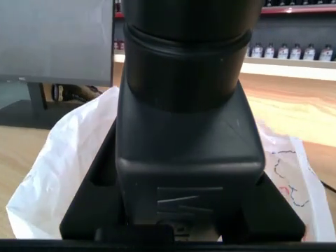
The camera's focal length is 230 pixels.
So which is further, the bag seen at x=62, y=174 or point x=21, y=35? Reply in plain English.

Comparing how far the bag seen at x=62, y=174 and point x=21, y=35 are from the camera, the farther is point x=21, y=35.

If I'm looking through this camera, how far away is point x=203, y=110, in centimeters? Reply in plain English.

Relative to the camera, point x=203, y=110 sits at a depth of 6.8 centimeters.

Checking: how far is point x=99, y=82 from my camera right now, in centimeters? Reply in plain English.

Point x=99, y=82 sits 55.7 centimeters from the camera.

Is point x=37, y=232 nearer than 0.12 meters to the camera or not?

No

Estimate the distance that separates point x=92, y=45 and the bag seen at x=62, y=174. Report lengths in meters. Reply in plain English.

Between point x=92, y=45 and the bag seen at x=62, y=174, the distance is 0.442 meters.

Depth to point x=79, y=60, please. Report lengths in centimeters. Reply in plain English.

The camera sees point x=79, y=60 at a depth of 56.1 centimeters.

